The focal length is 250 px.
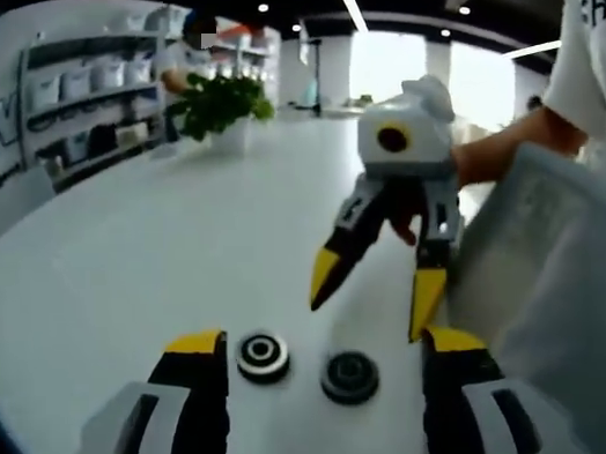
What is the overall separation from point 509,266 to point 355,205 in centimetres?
17.6

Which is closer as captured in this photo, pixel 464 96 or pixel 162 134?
pixel 162 134

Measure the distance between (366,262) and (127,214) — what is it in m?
0.47

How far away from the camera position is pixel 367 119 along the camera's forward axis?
16.9 cm

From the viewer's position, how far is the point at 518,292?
0.16 metres

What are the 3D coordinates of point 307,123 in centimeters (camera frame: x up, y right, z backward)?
(70.8, 2.1, -157.6)

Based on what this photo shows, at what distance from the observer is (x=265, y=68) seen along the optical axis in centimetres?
376.7

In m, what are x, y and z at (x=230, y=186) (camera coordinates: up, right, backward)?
(0.089, -0.162, -0.529)

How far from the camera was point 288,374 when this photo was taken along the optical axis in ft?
0.55

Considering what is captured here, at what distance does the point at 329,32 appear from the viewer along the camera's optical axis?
4.02 metres

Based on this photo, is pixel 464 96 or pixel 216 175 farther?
pixel 464 96

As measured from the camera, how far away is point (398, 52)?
3763mm

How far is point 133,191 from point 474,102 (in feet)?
17.86

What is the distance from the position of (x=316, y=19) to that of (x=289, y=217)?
197.09 inches

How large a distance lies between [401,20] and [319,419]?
5.36 m

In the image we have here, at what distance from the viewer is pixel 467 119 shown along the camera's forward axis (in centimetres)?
372.7

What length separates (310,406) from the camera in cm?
14.4

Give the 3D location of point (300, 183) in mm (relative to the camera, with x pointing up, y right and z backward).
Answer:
(96, -7, -535)

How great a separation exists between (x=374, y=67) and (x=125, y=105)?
4447 millimetres

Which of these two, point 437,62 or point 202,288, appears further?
point 437,62

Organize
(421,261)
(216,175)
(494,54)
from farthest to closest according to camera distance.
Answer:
1. (494,54)
2. (216,175)
3. (421,261)

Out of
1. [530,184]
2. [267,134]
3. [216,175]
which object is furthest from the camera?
[267,134]

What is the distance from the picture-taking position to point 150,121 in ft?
7.49
